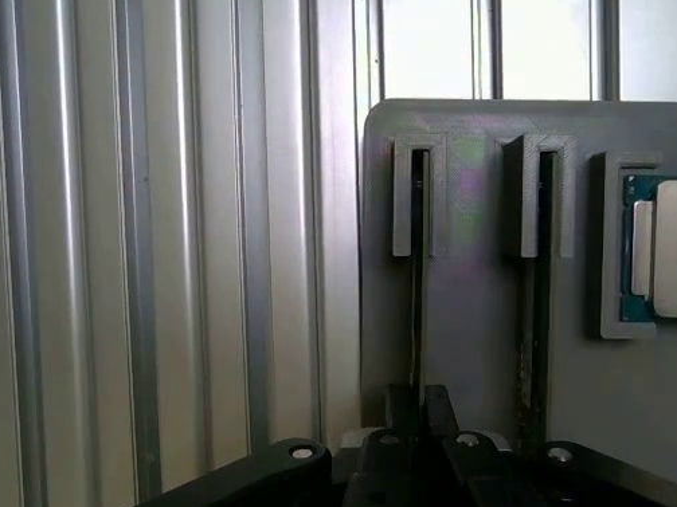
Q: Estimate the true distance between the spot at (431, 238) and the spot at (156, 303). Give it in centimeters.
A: 9.8 cm
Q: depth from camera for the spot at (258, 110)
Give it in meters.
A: 0.182 m
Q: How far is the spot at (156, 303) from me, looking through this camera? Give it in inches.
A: 7.3 in
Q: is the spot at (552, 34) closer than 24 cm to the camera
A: yep
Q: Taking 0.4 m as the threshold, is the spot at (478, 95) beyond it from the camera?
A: nope
